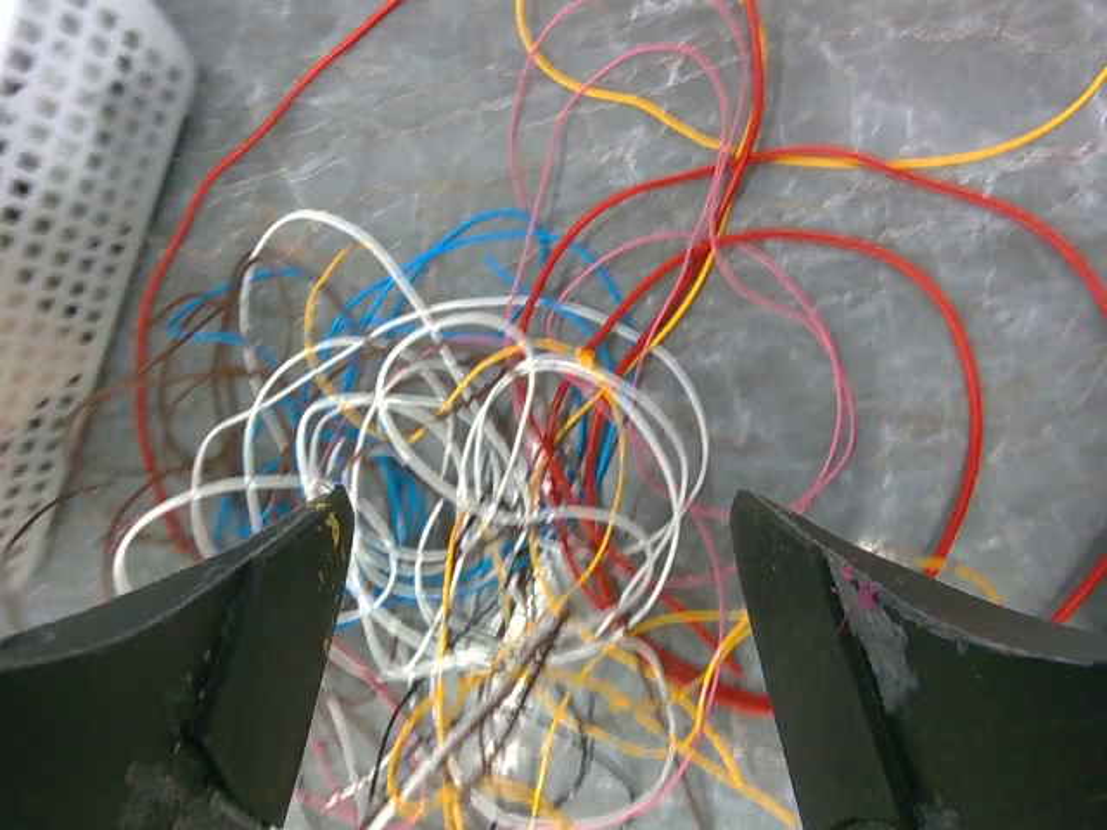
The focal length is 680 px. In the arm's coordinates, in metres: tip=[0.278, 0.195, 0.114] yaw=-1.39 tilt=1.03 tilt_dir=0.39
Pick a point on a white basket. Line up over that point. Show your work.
White basket: at (97, 73)
Where the gripper would land: (634, 507)
Offset right in the image ≈ -0.194 m
Offset up in the image ≈ 0.172 m
Image right, in the arm's axes = (cos(yaw), sin(yaw)) = (cos(-1.39), sin(-1.39)) = (0.180, -0.984)
Image up, in the arm's axes = (-sin(yaw), cos(yaw)) = (0.984, 0.180)
Move = offset right × image right + offset up × image up = -0.194 × (0.180, -0.984) + 0.172 × (0.984, 0.180) = (0.134, 0.222) m
New position = tip + move = (0.278, 0.195) + (0.134, 0.222) = (0.412, 0.417) m
Distance to move = √(0.134² + 0.222²) = 0.259 m
Lined up before the move (within 0.02 m)? 0.259 ≥ 0.02, so no
